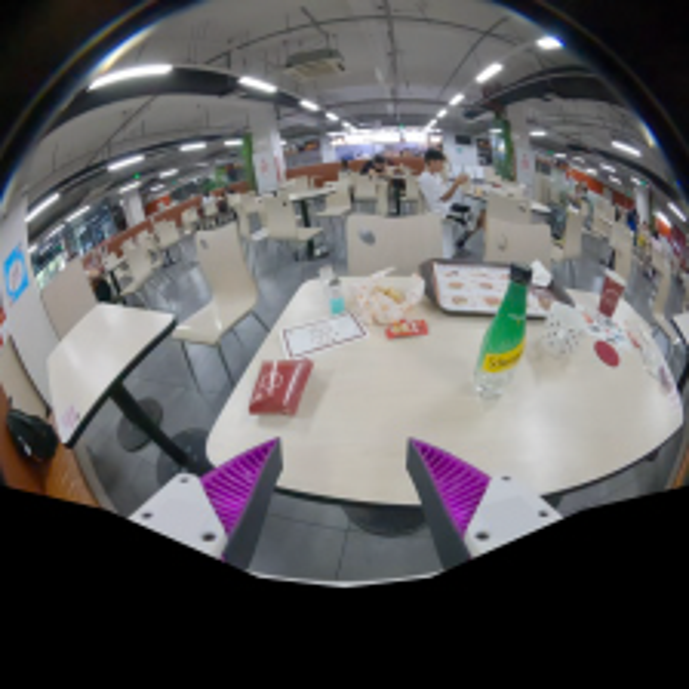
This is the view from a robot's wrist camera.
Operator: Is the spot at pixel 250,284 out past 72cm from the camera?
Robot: yep
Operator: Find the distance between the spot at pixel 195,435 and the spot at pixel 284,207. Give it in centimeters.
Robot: 195.2cm
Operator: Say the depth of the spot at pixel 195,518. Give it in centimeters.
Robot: 6.3cm
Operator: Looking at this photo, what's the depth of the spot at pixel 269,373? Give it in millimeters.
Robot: 435mm
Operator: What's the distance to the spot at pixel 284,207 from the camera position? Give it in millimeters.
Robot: 2139mm
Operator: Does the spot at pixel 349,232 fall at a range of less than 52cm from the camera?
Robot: nope
